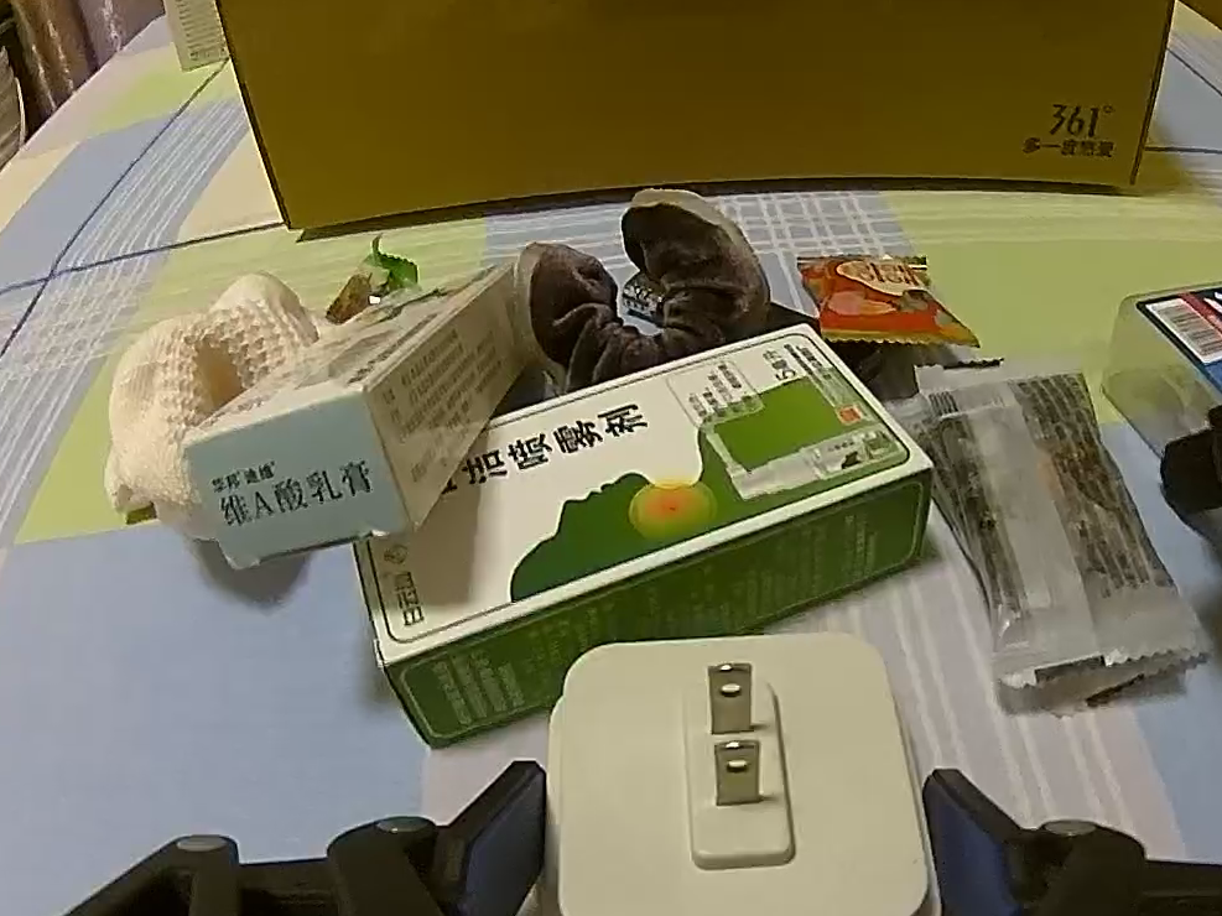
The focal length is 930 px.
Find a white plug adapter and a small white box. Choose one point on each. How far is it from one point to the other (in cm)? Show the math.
White plug adapter: pixel (739, 849), depth: about 12.7 cm
Small white box: pixel (347, 442), depth: about 13.8 cm
Gap in the image plane: about 8.7 cm
Depth gap = 13.8 - 12.7 = 1.1 cm
Total distance = sqrt(gap in the image plane^2 + depth gap^2) = sqrt(8.7^2 + 1.1^2) = 8.8 cm
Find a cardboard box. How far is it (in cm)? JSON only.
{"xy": [567, 6], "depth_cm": 25.9}
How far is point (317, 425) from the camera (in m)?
0.136
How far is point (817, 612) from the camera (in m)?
0.201
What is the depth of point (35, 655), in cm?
19.2
